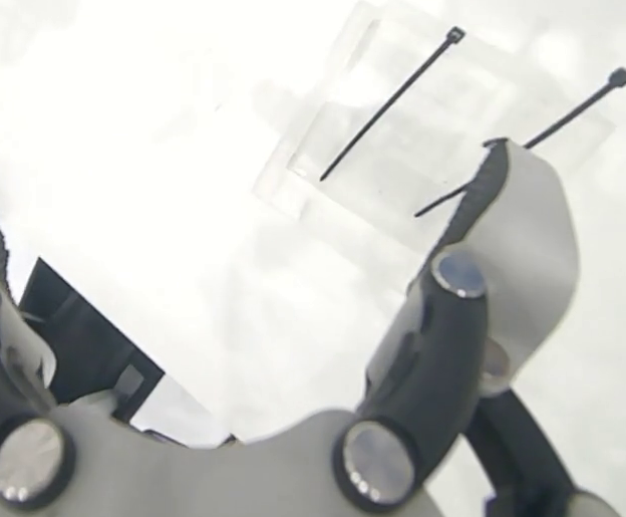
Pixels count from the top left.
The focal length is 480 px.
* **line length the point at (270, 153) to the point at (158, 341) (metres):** 0.157
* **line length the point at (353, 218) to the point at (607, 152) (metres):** 0.102
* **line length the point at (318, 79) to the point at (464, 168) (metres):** 0.075
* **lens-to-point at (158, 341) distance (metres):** 0.308
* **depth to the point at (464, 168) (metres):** 0.211
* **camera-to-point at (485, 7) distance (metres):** 0.181
